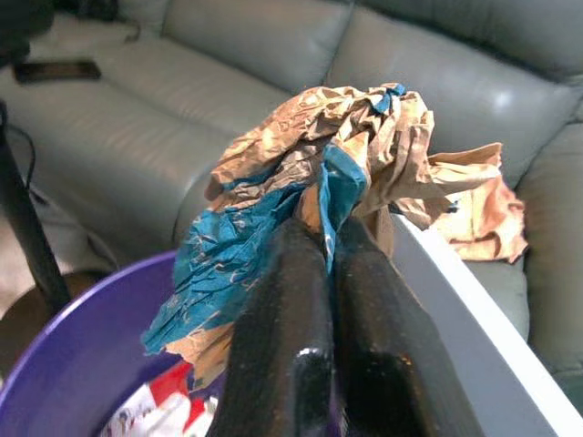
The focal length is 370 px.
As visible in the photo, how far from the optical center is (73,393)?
295mm

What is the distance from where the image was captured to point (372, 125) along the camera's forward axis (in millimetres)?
106

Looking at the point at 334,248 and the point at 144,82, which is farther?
the point at 144,82

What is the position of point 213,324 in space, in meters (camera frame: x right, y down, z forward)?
(-0.024, 0.034, 0.111)

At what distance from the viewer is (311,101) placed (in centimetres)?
13.0

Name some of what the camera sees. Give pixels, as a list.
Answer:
- crumpled wrapper (310, 182)

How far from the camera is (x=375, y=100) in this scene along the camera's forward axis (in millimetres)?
111

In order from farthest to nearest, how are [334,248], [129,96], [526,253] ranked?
1. [129,96]
2. [526,253]
3. [334,248]

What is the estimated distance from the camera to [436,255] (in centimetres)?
30.5

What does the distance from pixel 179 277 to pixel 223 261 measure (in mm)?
18

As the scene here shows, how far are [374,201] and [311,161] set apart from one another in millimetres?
24

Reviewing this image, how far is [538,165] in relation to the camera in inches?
31.19

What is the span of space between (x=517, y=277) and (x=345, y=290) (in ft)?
2.04

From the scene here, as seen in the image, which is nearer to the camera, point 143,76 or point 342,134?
point 342,134

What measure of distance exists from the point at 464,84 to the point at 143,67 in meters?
0.73

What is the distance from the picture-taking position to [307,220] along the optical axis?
97mm

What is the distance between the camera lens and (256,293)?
2.53 inches

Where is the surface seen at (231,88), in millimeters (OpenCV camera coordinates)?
(-140, -290, 856)
